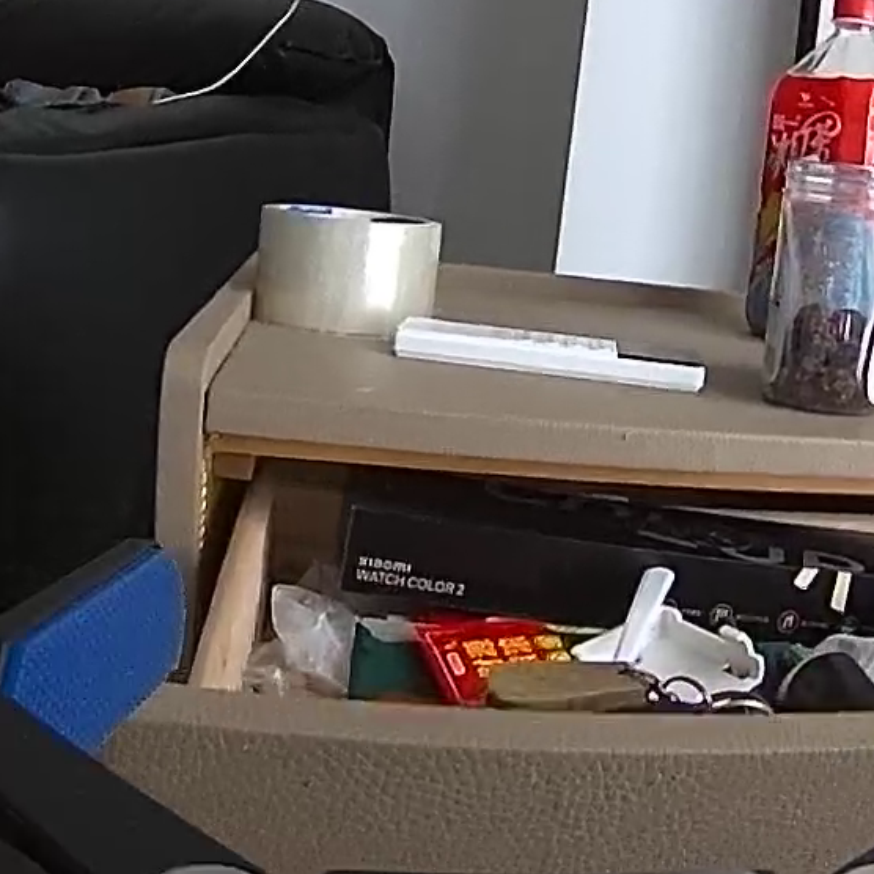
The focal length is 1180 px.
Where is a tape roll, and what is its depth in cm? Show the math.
Pixel: (335, 268)
Edges: (258, 261), (436, 281)
Apparent size = √((436 − 258)² + (281 − 261)²) = 179 px
Physical size ≈ 8.9 cm
Depth = focal length × physical size ÷ apparent size = 1180 × 8.9 ÷ 179 = 58.7 cm
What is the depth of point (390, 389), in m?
0.462
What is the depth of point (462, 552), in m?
0.441
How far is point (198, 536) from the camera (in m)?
0.421
